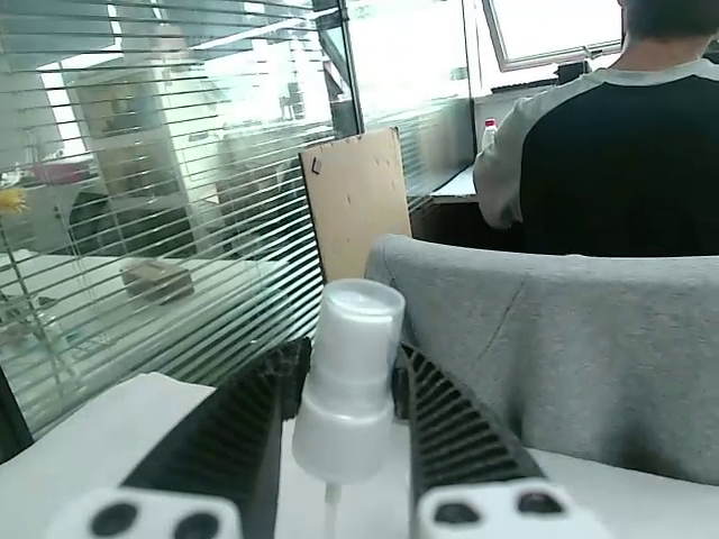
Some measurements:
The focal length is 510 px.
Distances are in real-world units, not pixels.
Q: Estimate the distance that separates pixel (114, 167) and pixel (255, 74).
A: 0.323 m
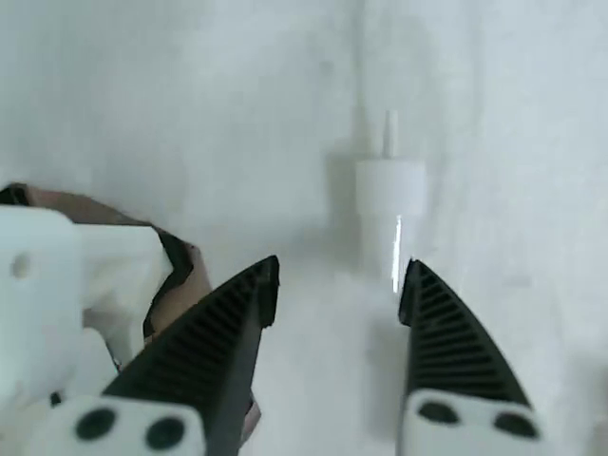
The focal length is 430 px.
Q: Estimate the distance that separates pixel (365, 368) and pixel (248, 240).
A: 0.069 m
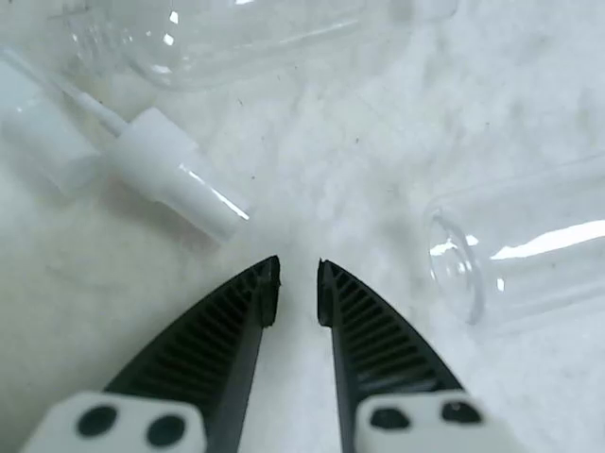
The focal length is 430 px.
Q: Estimate the distance that separates pixel (73, 96) and pixel (281, 356).
A: 0.118 m
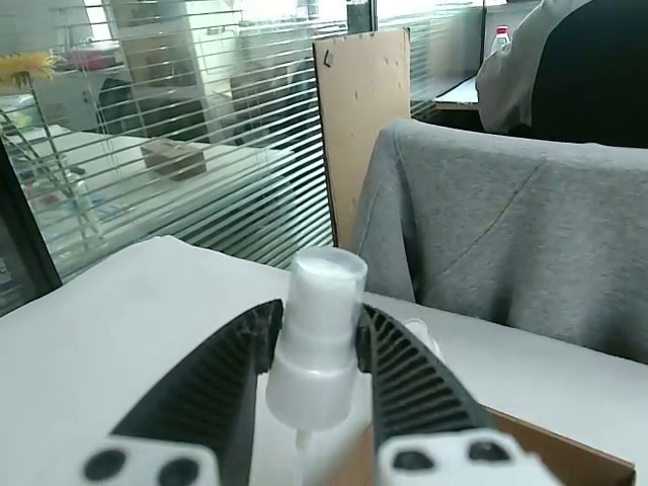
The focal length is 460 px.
Q: Estimate the distance that separates pixel (596, 397) and pixel (584, 260).
A: 0.128 m
